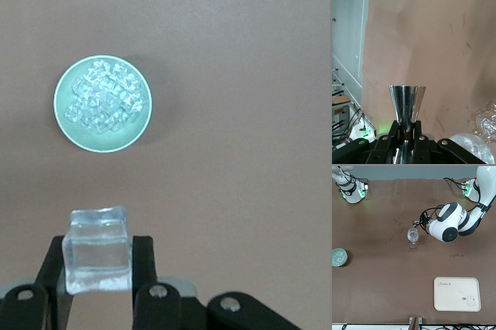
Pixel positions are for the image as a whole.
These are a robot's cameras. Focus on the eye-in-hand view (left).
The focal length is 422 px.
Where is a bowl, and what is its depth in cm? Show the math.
Position in the image: (64, 121)
Opposite edges: (53, 103), (152, 103)
Span in the image = 152 − 53 = 99 px
Real span ≈ 13.7 cm
Depth = focal length × real span / span in the image = 422 × 13.7 / 99 = 58.4 cm
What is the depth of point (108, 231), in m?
0.144
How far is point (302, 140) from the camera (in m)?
0.620
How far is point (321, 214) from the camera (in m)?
0.634
